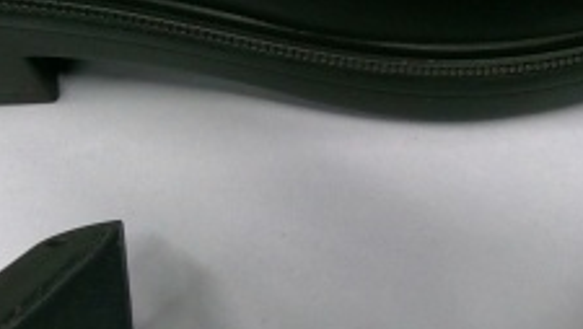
Can you tell how far the surface at 374,29 is from the camera? In millimetres, please. Leave out the unit. 110
Estimate the camera's range to the surface at 423,226. In millimetres, please. Leave out the unit. 118
In this picture, how far from the camera is the surface at 151,268? In millimetres, please. Leave out the unit. 97
Say which is more distant from the camera: the surface at 296,107 or the surface at 273,299. surface at 296,107
How far does the surface at 501,143 lie from the point of view of this shot? In millimetres, please. Leave out the unit. 125
depth of the surface at 76,177
In millimetres, please. Leave out the unit. 107
